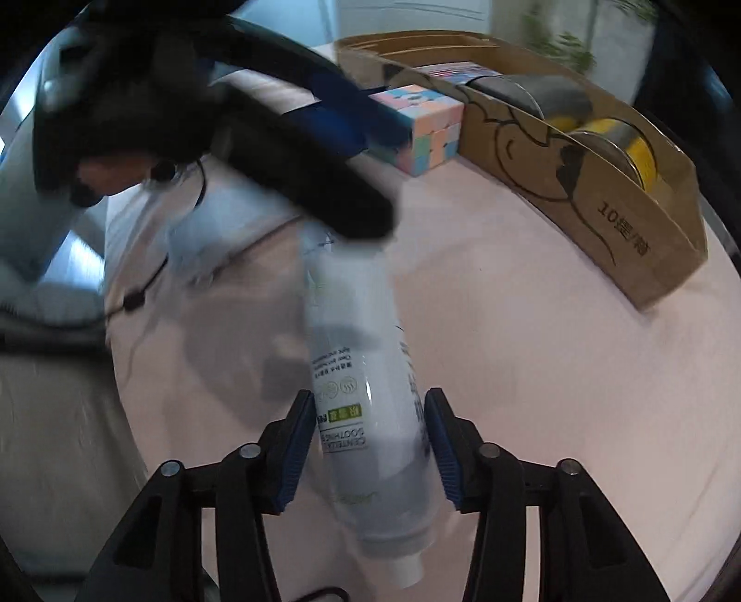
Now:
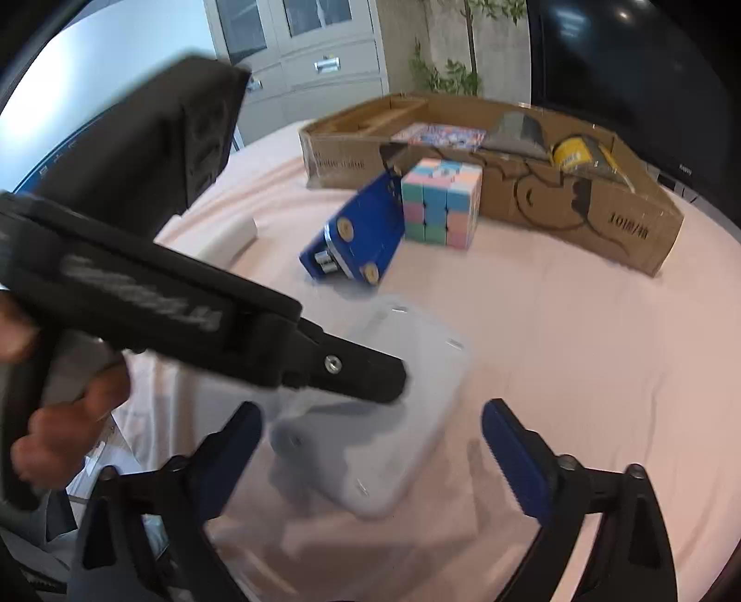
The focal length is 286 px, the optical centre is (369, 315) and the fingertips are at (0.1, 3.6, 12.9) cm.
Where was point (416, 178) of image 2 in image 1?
[383, 95]
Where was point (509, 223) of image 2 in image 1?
[485, 170]
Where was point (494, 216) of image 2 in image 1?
[472, 159]
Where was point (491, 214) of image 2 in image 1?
[468, 156]
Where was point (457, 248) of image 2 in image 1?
[403, 172]
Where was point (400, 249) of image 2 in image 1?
[356, 158]
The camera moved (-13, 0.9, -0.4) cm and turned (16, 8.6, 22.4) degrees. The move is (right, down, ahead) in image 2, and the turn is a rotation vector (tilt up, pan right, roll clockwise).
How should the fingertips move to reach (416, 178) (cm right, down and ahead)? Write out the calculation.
Same point in image 1: (383, 95)
Lens distortion: too large to triangulate
Estimated depth ≈ 23.7 cm
Right of the camera ≈ 4.3 cm
Down from the camera ≈ -12.6 cm
Offset = (right, down, depth) − fingertips = (4.3, -12.6, 23.7) − (0.1, 3.6, 12.9) = (4.2, -16.2, 10.8) cm
Between the fingers? no
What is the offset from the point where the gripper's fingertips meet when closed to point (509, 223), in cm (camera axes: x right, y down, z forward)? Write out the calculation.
Same point in image 1: (485, 170)
Lens distortion: too large to triangulate
Estimated depth ≈ 27.5 cm
Right of the camera ≈ 15.4 cm
Down from the camera ≈ -10.1 cm
Offset = (right, down, depth) − fingertips = (15.4, -10.1, 27.5) − (0.1, 3.6, 12.9) = (15.3, -13.7, 14.6) cm
Between the fingers? no
